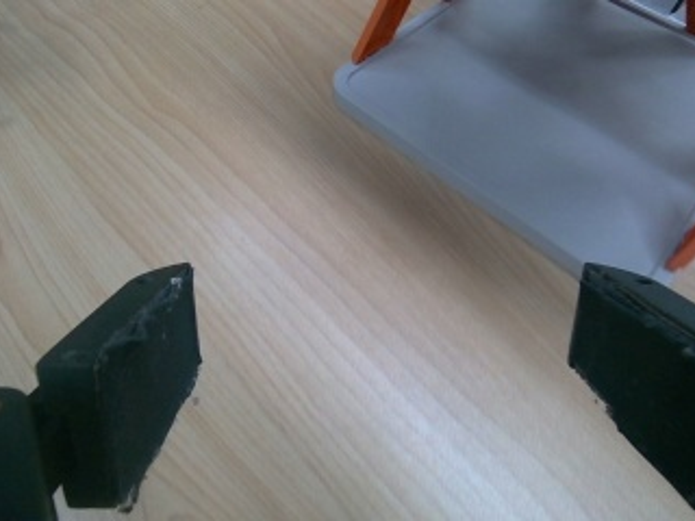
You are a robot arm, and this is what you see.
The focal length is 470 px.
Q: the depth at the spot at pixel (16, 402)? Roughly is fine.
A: 6 centimetres
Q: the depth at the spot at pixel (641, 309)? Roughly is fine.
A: 8 centimetres
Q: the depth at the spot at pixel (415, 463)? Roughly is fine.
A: 22 centimetres
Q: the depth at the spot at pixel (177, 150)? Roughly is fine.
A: 30 centimetres
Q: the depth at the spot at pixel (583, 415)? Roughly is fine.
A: 23 centimetres
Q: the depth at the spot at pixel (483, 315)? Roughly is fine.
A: 25 centimetres
